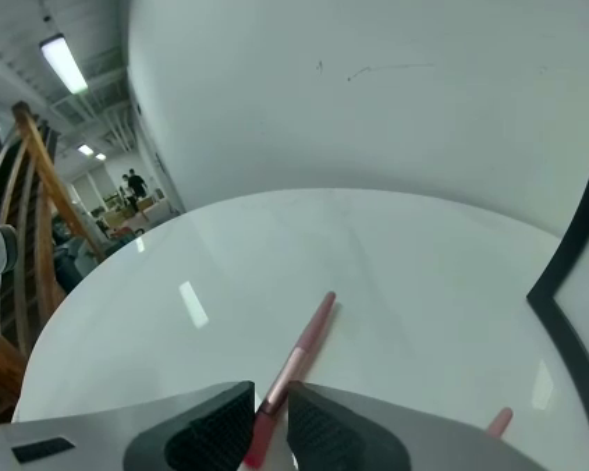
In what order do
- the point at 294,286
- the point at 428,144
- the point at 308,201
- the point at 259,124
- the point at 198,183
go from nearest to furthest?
the point at 294,286
the point at 428,144
the point at 308,201
the point at 259,124
the point at 198,183

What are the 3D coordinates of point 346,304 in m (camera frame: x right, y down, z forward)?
(0.041, 0.052, 0.155)

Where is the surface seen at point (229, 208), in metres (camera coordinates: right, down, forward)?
(-0.140, -0.062, 0.450)

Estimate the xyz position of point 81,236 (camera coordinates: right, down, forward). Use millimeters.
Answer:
(-2405, -123, 1752)

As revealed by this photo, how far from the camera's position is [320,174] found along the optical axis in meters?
0.480

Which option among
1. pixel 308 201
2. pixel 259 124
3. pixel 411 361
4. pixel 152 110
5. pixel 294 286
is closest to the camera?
pixel 411 361

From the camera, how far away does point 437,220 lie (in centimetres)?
23.6

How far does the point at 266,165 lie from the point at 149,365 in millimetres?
601

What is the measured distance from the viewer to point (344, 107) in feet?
1.172

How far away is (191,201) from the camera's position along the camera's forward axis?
2.029 meters

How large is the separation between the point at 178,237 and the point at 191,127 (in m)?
0.938

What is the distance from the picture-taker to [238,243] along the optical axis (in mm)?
287

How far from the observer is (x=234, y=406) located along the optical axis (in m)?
0.066

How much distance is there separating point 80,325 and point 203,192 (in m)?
1.351

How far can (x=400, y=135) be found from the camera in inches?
11.98

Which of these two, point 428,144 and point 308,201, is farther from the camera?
point 308,201

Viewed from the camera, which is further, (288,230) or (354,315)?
(288,230)

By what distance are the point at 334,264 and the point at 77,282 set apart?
2279 millimetres

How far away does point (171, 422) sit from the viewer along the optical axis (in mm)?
45

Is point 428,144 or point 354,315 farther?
point 428,144

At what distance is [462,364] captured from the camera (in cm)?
9.4

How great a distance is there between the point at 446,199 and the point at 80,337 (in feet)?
1.794

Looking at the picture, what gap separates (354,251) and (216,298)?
0.485 feet
